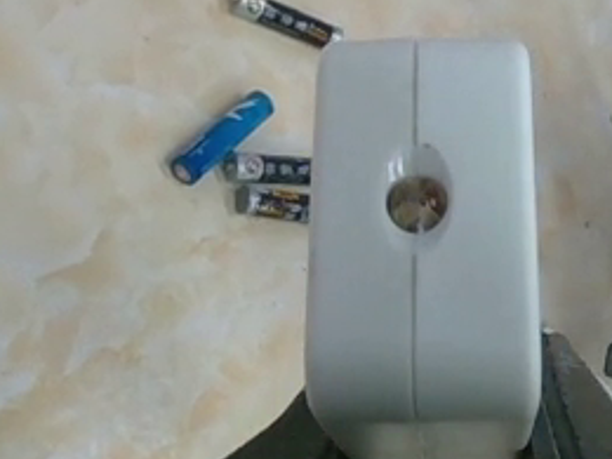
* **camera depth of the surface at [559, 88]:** 45.3 cm.
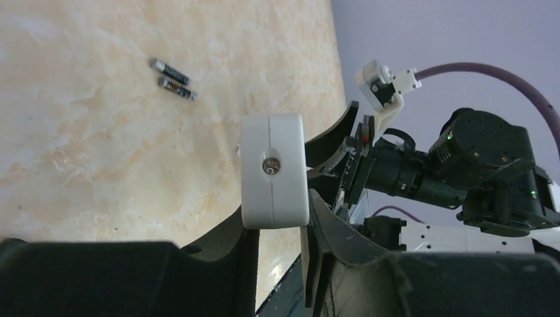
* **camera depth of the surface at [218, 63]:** 35.1 cm.
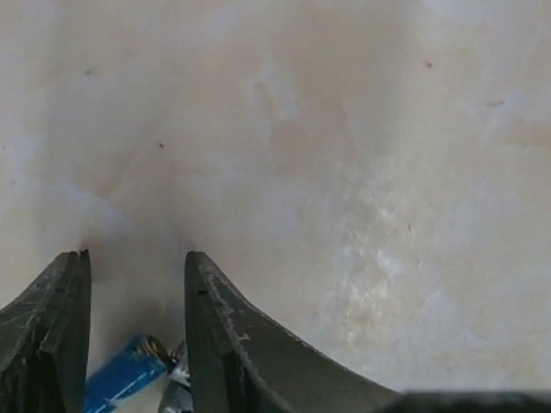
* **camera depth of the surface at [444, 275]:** 16.1 cm.
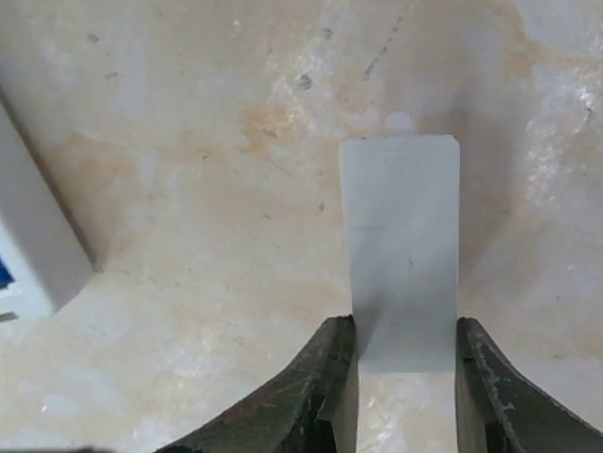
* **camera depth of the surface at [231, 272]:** 17.1 cm.
